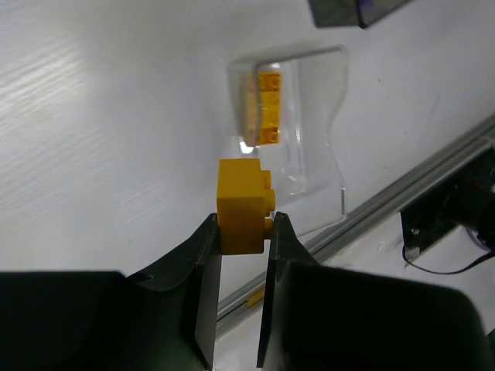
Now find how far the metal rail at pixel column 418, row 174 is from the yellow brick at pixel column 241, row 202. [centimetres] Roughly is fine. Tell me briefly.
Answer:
Looks like 39 cm.
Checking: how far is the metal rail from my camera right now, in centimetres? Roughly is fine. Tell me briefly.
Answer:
Estimated at 42 cm.
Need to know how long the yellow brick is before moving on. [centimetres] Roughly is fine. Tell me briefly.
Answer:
around 4 cm
